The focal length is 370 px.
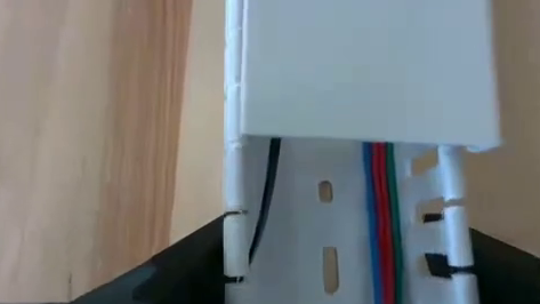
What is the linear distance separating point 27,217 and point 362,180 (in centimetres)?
12.5

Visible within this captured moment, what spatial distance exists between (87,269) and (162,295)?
96mm

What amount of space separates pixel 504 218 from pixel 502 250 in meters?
0.078

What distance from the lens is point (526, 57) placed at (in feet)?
0.504

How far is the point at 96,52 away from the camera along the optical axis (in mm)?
158

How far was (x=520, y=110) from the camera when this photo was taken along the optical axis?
14.9cm

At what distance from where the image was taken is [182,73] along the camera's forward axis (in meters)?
0.156

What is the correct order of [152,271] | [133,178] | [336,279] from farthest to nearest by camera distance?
[133,178] > [336,279] > [152,271]

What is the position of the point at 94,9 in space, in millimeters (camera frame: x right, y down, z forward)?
(-73, -59, 162)

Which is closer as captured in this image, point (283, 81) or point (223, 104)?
point (283, 81)

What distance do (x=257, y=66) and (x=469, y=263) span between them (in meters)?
0.063

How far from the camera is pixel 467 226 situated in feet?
0.272

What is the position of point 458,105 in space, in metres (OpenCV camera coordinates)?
(0.040, -0.010, 0.076)

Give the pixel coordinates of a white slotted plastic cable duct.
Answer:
[330,263]

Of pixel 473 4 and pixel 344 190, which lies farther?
pixel 344 190

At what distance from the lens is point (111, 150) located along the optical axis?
150 millimetres

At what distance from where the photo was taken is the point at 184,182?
14.6 cm

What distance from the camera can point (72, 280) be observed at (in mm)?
140
